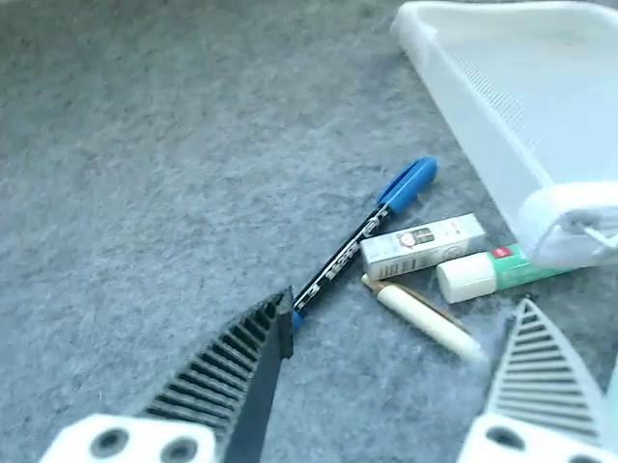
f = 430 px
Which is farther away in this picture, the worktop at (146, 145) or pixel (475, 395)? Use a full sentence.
Depth comparison of the worktop at (146, 145) and pixel (475, 395): the farther is the worktop at (146, 145).

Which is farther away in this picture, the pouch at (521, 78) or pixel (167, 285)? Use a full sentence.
Depth comparison of the pouch at (521, 78) and pixel (167, 285): the farther is the pouch at (521, 78).

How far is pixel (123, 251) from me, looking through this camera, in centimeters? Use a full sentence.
Pixel (123, 251) sits 25.4 centimeters from the camera.

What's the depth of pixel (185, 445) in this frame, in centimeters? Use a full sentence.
Looking through the camera, pixel (185, 445) is about 7.5 centimeters away.

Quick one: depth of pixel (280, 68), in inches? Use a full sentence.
The distance between the lens and pixel (280, 68) is 12.4 inches.

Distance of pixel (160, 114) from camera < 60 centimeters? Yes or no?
yes

